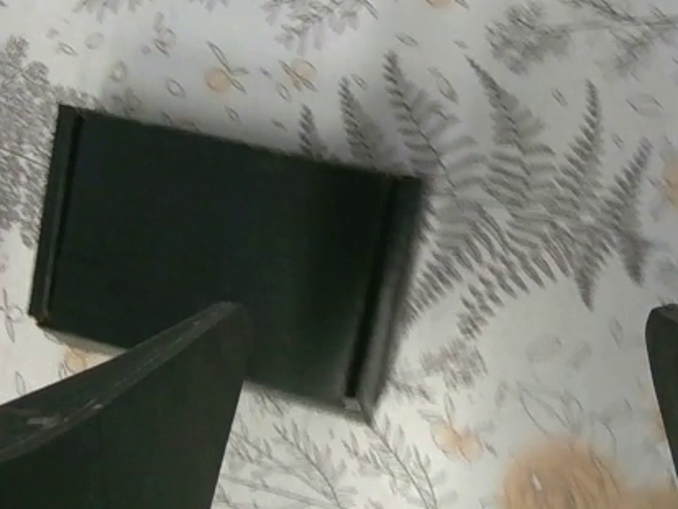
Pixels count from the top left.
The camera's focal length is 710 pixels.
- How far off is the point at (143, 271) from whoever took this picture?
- 0.26 m
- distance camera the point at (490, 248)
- 0.25 m
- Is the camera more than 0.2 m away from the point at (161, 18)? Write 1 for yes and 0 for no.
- 1
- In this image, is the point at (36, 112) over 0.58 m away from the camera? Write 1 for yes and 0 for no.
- 0
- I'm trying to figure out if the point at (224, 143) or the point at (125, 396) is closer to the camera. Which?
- the point at (125, 396)
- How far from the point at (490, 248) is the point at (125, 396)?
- 0.17 m
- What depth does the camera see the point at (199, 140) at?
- 0.25 m
